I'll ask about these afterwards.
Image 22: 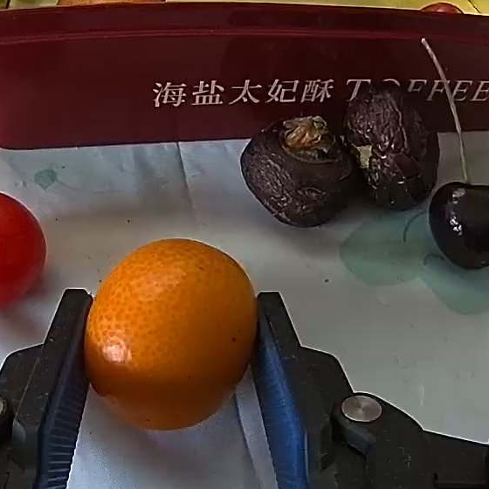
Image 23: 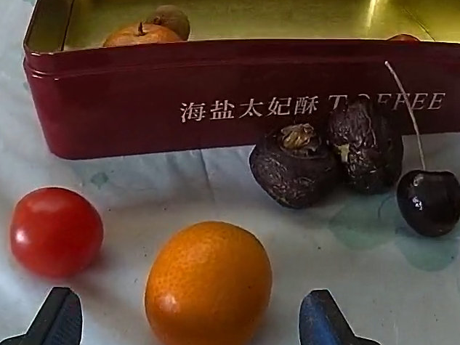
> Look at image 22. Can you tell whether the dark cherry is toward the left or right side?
right
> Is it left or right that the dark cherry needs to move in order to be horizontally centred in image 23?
left
